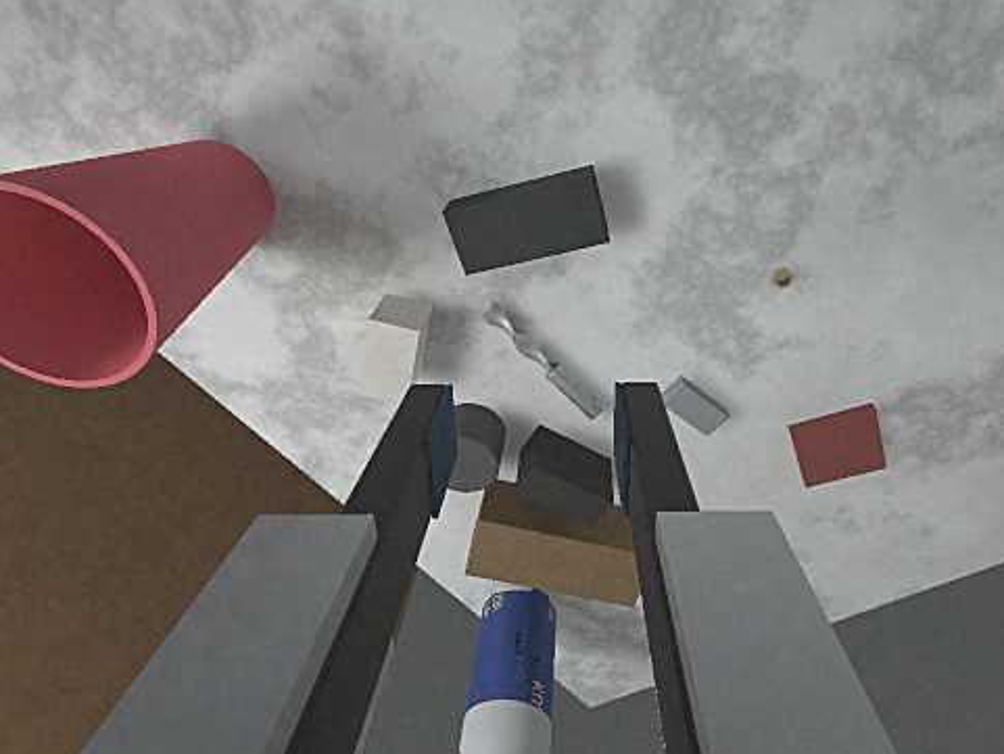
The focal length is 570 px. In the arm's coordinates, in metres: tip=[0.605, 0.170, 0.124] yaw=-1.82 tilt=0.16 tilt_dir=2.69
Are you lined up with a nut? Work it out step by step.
Nut: pixel (781, 272)
Where the gripper would land: (554, 253)
Error right in the image ≈ 0.119 m
Error up in the image ≈ -0.017 m
Image right, in the arm's axes = (cos(yaw), sin(yaw)) = (cos(-1.82), sin(-1.82)) = (-0.247, -0.969)
Image up, in the arm's axes = (-sin(yaw), cos(yaw)) = (0.969, -0.247)
Move = error right × image right + error up × image up = 0.119 × (-0.247, -0.969) + (-0.017) × (0.969, -0.247) = (-0.046, -0.111) m
Goal = tip + move = (0.605, 0.170) + (-0.046, -0.111) = (0.559, 0.059) m
Length of the move = √((-0.046)² + (-0.111)²) = 0.120 m
Lined up (within 0.02 m)? 0.120 ≥ 0.02, so no
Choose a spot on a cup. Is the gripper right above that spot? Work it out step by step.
Cup: pixel (67, 276)
Where the gripper would land: (554, 253)
Error right in the image ≈ -0.203 m
Error up in the image ≈ 0.009 m, ignoring height (the point only appears below the landing spot because of the viewpoint)
Image right, in the arm's axes = (cos(yaw), sin(yaw)) = (cos(-1.82), sin(-1.82)) = (-0.247, -0.969)
Image up, in the arm's axes = (-sin(yaw), cos(yaw)) = (0.969, -0.247)
Move = error right × image right + error up × image up = -0.203 × (-0.247, -0.969) + 0.009 × (0.969, -0.247) = (0.059, 0.194) m
Goal = tip + move = (0.605, 0.170) + (0.059, 0.194) = (0.664, 0.364) m
Length of the move = √(0.059² + 0.194²) = 0.203 m
Lined up (within 0.02 m)? 0.203 ≥ 0.02, so no
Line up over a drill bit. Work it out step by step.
Drill bit: pixel (552, 368)
Where the gripper would land: (554, 253)
Error right in the image ≈ -0.003 m
Error up in the image ≈ -0.077 m
Image right, in the arm's axes = (cos(yaw), sin(yaw)) = (cos(-1.82), sin(-1.82)) = (-0.247, -0.969)
Image up, in the arm's axes = (-sin(yaw), cos(yaw)) = (0.969, -0.247)
Move = error right × image right + error up × image up = -0.003 × (-0.247, -0.969) + (-0.077) × (0.969, -0.247) = (-0.074, 0.022) m
Goal = tip + move = (0.605, 0.170) + (-0.074, 0.022) = (0.531, 0.192) m
Length of the move = √((-0.074)² + 0.022²) = 0.077 m
Lined up already (within 0.02 m)? 0.077 ≥ 0.02, so no
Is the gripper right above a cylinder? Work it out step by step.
Cylinder: pixel (476, 448)
Where the gripper would land: (554, 253)
Error right in the image ≈ -0.047 m
Error up in the image ≈ -0.116 m
Image right, in the arm's axes = (cos(yaw), sin(yaw)) = (cos(-1.82), sin(-1.82)) = (-0.247, -0.969)
Image up, in the arm's axes = (-sin(yaw), cos(yaw)) = (0.969, -0.247)
Move = error right × image right + error up × image up = -0.047 × (-0.247, -0.969) + (-0.116) × (0.969, -0.247) = (-0.101, 0.074) m
Goal = tip + move = (0.605, 0.170) + (-0.101, 0.074) = (0.504, 0.244) m
Length of the move = √((-0.101)² + 0.074²) = 0.125 m
Lined up (within 0.02 m)? 0.125 ≥ 0.02, so no
